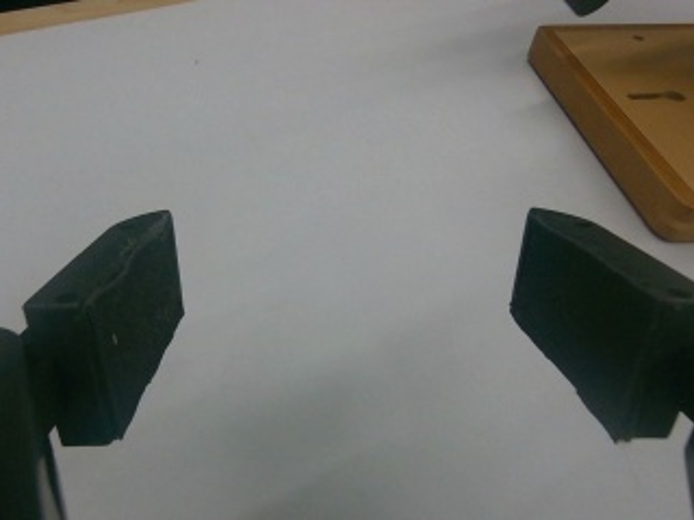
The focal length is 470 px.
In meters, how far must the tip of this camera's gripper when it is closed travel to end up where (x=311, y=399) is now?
0.07

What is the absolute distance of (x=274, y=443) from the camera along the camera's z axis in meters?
0.14

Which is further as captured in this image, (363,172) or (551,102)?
(551,102)

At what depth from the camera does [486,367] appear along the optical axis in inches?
6.60

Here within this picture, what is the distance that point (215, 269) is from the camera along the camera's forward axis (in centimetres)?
18.7

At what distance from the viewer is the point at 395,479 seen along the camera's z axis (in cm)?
13.9

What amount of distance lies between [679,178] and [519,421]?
0.466ft

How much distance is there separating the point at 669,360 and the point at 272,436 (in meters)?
0.11

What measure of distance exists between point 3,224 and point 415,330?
180mm

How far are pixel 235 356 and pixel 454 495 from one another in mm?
82

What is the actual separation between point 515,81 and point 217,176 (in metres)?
0.20

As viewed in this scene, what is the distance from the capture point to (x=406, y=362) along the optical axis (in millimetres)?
166

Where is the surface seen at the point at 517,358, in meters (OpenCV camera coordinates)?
(0.060, 0.035, 0.171)

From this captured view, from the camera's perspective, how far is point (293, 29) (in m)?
0.34

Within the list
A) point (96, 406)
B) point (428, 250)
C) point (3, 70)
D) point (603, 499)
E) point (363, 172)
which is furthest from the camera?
point (3, 70)

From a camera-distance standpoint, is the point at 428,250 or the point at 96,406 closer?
the point at 96,406

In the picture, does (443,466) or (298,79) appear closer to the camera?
(443,466)

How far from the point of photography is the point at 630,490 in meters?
0.14

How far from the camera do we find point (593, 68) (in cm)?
27.9

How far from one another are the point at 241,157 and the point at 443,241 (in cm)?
10.9

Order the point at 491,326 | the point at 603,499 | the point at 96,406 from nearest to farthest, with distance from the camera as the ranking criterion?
the point at 96,406, the point at 603,499, the point at 491,326

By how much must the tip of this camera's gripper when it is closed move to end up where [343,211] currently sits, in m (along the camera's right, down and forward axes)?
(0.000, -0.018, 0.107)

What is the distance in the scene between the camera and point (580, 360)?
90mm

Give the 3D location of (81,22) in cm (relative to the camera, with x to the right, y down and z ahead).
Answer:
(-19.4, -17.3, 32.9)

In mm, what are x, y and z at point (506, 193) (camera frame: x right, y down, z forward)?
(76, -32, 232)

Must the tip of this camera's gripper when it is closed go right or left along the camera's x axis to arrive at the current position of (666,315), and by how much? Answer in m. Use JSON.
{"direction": "right", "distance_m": 0.050}

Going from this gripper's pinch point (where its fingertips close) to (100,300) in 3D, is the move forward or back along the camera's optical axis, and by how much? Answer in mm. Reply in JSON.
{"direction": "back", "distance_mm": 38}
